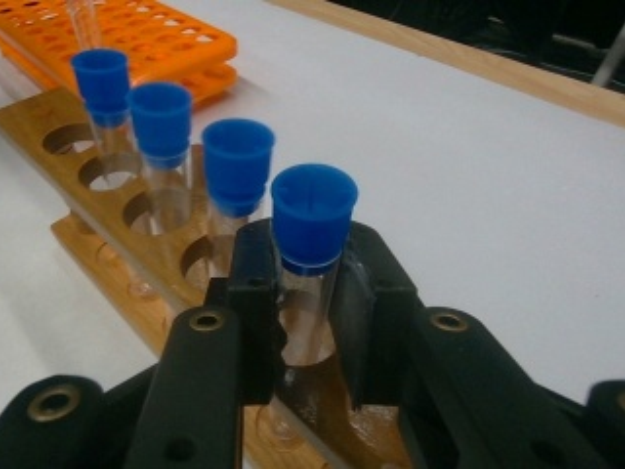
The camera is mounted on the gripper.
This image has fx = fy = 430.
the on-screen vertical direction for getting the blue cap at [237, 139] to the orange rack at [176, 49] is up
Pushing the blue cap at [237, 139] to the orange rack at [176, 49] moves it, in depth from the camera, farther
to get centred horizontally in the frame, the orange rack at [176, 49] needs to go right.
